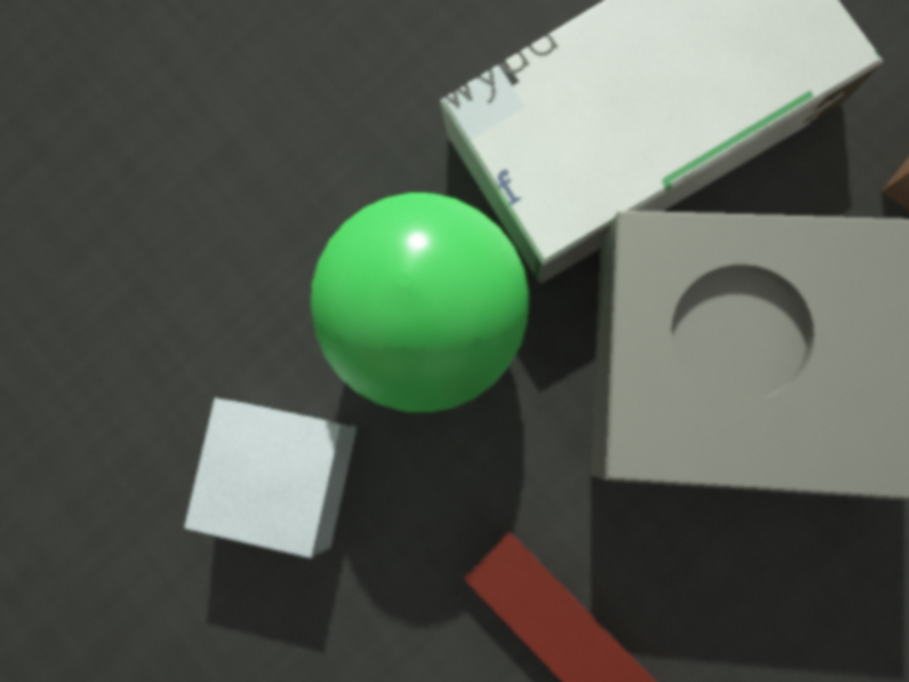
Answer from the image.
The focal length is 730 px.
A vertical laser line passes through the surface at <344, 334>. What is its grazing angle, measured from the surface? Approximately 47 deg
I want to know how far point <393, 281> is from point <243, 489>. Approximately 5.8 cm
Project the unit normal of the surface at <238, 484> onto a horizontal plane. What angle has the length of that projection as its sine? Approximately 0 deg
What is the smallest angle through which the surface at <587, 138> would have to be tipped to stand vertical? Approximately 90 deg
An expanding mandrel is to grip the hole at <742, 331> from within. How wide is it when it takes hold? Approximately 2.5 cm
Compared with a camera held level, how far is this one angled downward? Approximately 80 deg
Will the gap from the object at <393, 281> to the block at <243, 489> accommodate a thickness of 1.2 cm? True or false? False
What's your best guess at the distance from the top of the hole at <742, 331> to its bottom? Approximately 0.4 cm
